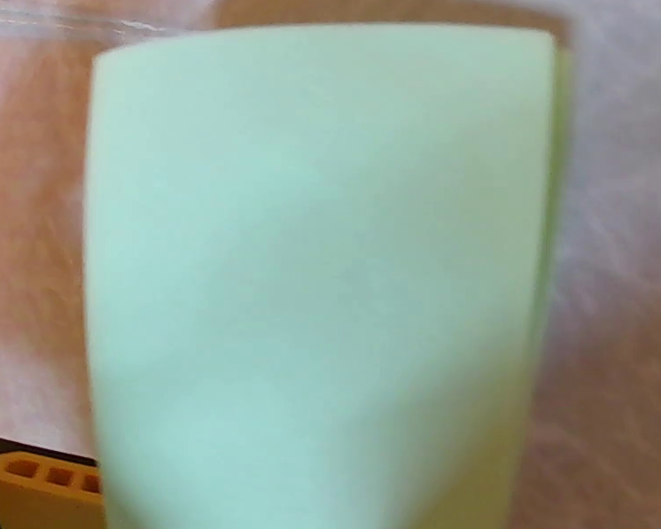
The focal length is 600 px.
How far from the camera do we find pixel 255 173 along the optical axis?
3.70 inches

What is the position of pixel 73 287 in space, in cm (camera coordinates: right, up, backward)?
(-8.9, -0.7, -19.1)

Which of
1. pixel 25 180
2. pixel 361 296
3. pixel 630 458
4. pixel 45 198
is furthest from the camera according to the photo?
pixel 25 180

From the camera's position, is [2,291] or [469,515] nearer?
[469,515]

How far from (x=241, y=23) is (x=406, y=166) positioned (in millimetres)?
62

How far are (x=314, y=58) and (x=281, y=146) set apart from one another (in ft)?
0.05

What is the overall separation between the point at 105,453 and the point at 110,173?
0.191ft

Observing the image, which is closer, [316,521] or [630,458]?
[630,458]

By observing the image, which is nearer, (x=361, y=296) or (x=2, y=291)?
(x=361, y=296)

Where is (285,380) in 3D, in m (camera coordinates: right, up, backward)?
(-0.007, -0.018, -0.093)

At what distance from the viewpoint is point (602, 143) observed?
0.219 feet

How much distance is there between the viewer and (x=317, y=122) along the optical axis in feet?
0.28

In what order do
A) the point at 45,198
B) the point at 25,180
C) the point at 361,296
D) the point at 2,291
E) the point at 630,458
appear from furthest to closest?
the point at 2,291, the point at 25,180, the point at 45,198, the point at 361,296, the point at 630,458

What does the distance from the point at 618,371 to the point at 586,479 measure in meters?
0.01

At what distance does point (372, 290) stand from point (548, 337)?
0.03m

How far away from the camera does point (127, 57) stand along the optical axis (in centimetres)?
10.4

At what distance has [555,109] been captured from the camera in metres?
0.07

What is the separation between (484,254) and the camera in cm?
7.6

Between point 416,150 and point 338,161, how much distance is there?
1.2 cm

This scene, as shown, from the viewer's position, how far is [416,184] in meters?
0.08

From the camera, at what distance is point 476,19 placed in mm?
79

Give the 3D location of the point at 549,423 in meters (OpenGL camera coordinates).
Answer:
(0.029, -0.021, -0.073)

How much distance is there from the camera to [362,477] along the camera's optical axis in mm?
87
